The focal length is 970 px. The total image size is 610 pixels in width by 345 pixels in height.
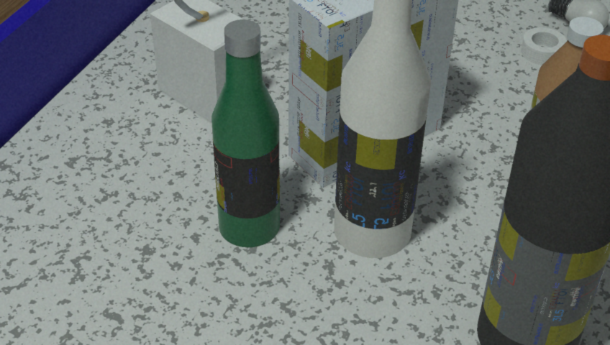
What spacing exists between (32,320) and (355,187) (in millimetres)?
311

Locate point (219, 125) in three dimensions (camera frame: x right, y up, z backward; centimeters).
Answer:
(-7.5, 4.1, -84.0)

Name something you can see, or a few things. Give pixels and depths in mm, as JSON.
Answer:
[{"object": "bottle", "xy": [246, 144], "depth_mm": 839}, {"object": "bulb", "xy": [580, 9], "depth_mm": 1177}]

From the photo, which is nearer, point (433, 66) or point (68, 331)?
point (68, 331)

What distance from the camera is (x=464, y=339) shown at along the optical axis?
0.85 metres

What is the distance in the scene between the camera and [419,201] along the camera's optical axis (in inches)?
38.52

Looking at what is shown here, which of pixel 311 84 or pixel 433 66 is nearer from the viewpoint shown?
pixel 311 84

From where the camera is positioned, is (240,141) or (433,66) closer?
(240,141)

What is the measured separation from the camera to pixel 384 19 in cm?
76.5

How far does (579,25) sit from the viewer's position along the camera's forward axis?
0.88 meters

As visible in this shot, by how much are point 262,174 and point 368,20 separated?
0.17 m

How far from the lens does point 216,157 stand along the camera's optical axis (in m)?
0.87

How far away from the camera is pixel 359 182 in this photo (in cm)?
86.1

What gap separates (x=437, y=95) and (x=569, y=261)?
335 millimetres

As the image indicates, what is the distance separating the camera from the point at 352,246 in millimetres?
920

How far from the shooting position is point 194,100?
1062mm

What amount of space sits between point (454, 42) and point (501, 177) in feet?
0.79

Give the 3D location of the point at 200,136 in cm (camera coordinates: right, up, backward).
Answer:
(-11.3, 3.8, -104.6)
